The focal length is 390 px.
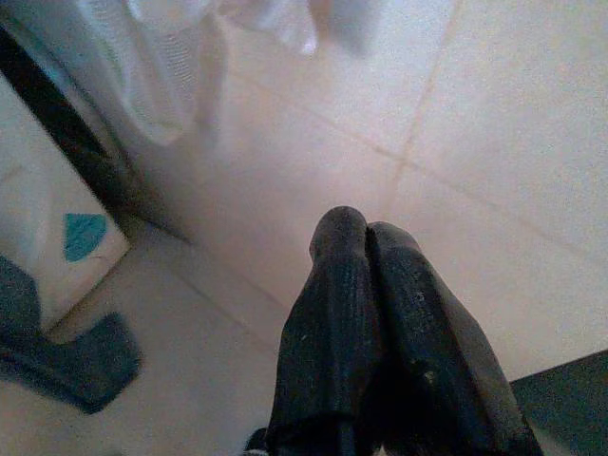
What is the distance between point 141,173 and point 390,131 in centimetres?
61.3

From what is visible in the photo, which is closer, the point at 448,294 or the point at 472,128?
the point at 448,294

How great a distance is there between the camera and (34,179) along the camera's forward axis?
1.859ft

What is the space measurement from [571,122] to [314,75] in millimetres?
188

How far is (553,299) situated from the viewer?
34.7cm

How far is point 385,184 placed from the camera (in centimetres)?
37.0

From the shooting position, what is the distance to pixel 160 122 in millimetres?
405

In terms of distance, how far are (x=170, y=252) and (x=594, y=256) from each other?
0.819m

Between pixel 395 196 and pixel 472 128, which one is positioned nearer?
pixel 472 128

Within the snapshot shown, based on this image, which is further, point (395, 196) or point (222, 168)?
point (222, 168)

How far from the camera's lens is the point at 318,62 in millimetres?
309

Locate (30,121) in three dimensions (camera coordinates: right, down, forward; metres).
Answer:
(-0.369, -0.141, 0.516)

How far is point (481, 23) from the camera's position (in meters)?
0.222

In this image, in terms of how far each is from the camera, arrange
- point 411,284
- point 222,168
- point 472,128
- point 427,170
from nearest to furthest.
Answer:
point 411,284 < point 472,128 < point 427,170 < point 222,168

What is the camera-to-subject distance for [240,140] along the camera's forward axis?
1.512 ft

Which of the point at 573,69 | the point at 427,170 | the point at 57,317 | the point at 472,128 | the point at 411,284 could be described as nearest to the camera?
the point at 411,284

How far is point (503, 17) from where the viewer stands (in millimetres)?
213

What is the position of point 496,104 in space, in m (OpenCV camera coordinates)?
(0.126, -0.079, 0.250)

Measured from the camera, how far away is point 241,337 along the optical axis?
82.7 cm

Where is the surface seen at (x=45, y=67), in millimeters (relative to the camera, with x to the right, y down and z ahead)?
(-407, -248, 601)

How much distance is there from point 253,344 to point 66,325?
15.89 inches

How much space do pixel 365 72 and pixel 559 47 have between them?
0.414 ft

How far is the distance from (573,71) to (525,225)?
131 mm
